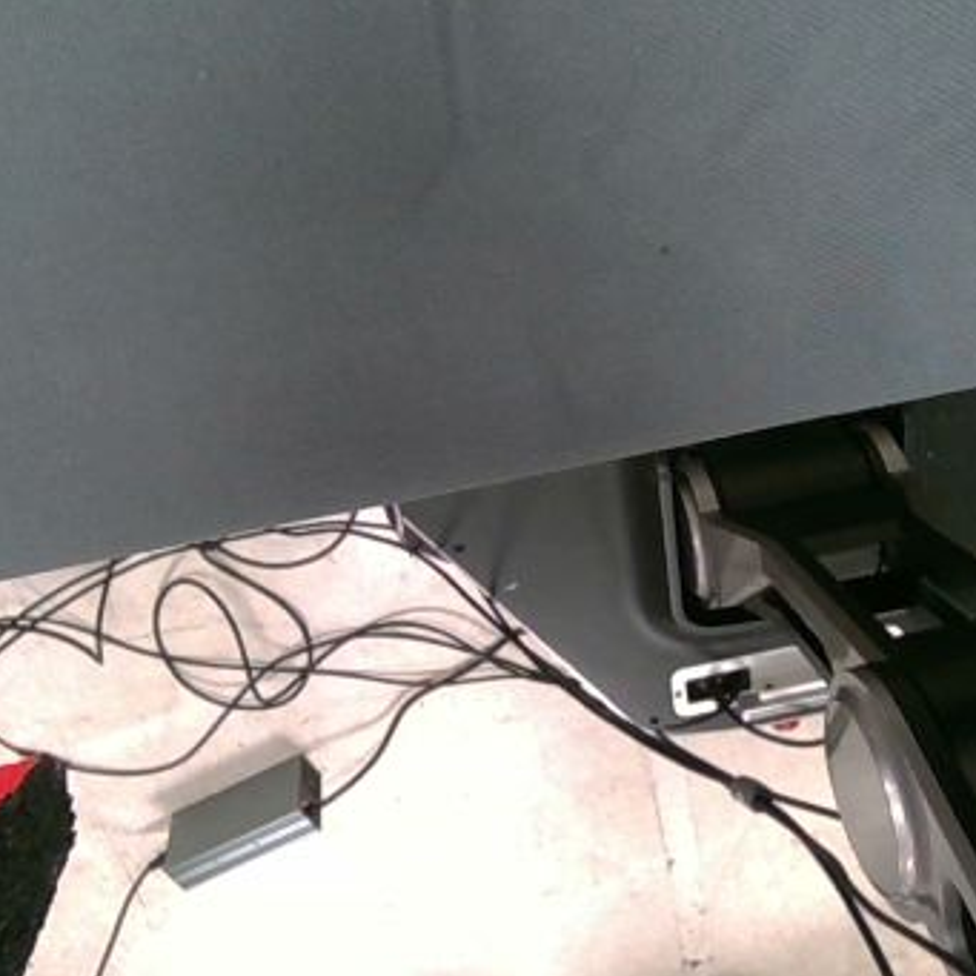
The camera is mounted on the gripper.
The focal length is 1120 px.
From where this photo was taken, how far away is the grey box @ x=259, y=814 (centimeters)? 142.2 centimeters
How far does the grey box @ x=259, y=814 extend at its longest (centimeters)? 22.7 centimeters
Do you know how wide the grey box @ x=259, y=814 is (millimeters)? 94 millimeters
